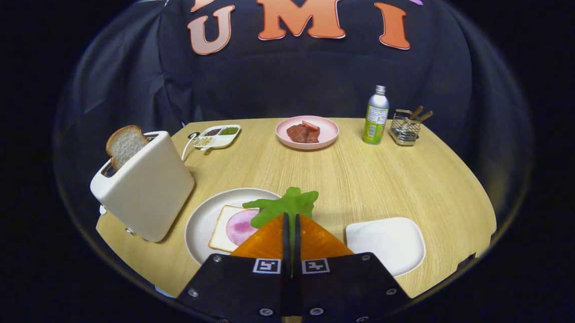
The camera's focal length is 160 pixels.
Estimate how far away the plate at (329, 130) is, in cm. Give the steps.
True size ≈ 20.7 cm
Edges: (275, 132), (338, 132)
Size in pixels = 338 − 275 = 63 px
Depth = focal length × true size / size in pixels = 160 × 20.7 / 63 = 52.6 cm
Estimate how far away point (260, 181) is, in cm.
36.3
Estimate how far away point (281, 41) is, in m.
0.558
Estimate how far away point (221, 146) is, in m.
0.485
